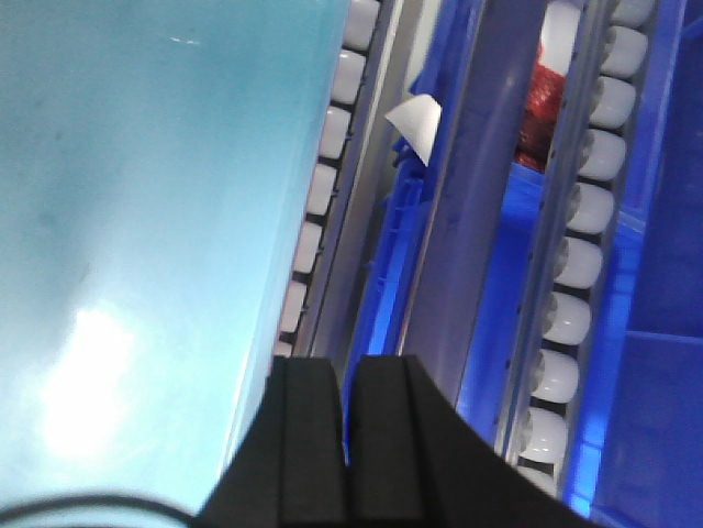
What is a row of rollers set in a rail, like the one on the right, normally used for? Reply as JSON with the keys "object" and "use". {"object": "row of rollers", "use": "letting boxes or bins slide along easily"}
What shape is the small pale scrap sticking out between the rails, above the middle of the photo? Roughly triangular
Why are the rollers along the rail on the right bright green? The rollers on that rail are white, not green.
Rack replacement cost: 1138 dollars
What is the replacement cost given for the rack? 1138 dollars
Along the viewing direction, how far away is the rollers at (571, 275)? approximately 13.1 inches
